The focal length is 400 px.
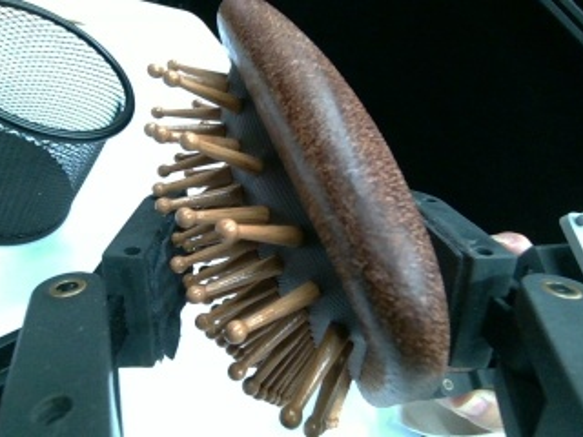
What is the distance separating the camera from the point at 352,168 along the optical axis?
0.062 metres

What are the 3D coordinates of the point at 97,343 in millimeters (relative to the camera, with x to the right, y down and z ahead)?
(-30, 19, 59)

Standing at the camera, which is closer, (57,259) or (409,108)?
(57,259)

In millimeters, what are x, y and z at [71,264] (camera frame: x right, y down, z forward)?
(-136, 29, 234)

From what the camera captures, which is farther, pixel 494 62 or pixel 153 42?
pixel 494 62

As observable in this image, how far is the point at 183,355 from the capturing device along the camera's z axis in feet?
0.829

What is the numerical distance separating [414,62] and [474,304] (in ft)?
3.674

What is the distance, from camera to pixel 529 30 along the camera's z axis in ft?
3.080

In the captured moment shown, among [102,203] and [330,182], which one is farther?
[102,203]

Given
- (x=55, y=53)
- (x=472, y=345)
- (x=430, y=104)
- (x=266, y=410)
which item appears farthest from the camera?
(x=430, y=104)

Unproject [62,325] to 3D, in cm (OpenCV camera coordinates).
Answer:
(-3.8, 1.7, 6.2)

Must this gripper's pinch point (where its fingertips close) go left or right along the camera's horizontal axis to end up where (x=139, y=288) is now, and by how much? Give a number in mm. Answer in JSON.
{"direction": "left", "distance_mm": 32}

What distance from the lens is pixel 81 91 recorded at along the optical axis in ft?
0.715

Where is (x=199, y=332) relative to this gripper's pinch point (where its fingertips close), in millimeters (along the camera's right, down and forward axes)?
(-66, 77, 159)

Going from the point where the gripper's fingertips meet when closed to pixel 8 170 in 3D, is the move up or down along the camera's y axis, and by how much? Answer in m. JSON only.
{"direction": "up", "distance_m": 0.024}

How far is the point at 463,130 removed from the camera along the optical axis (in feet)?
3.449

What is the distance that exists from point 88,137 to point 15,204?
64 mm

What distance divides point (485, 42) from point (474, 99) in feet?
0.432

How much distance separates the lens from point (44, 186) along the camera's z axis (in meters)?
0.190

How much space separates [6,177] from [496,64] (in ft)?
3.554

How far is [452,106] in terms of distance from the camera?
1.053m

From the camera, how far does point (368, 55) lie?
3.701ft

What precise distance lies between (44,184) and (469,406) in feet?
0.773

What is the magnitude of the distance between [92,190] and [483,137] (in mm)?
1002

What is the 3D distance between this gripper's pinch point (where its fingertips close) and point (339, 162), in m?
0.051

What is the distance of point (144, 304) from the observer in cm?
7.8

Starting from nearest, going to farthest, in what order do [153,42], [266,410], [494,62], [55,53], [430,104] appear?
[55,53]
[266,410]
[153,42]
[494,62]
[430,104]
